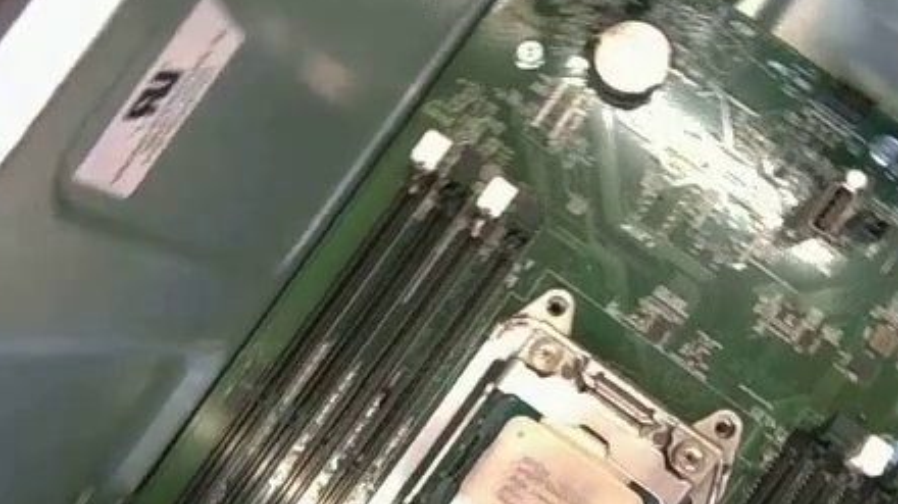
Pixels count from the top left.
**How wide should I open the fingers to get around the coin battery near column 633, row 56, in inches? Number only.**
0.9

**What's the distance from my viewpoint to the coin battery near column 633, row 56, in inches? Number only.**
8.5

